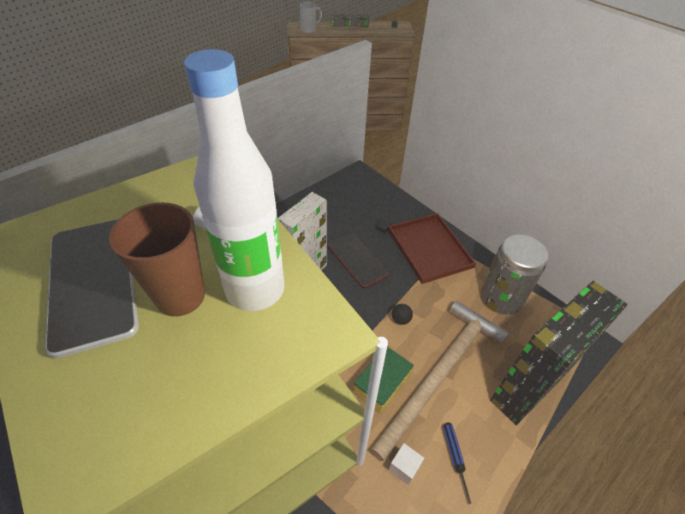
closest between the block at pixel (406, 463) and the tray at pixel (431, 248): The block
the phone at pixel (358, 259) ↔ the jar at pixel (514, 273) distance: 315 millimetres
range offset the point at (458, 235) behind the jar at pixel (514, 273): 233 millimetres
depth gap the phone at pixel (358, 259) vs the point at (252, 183): 617 millimetres
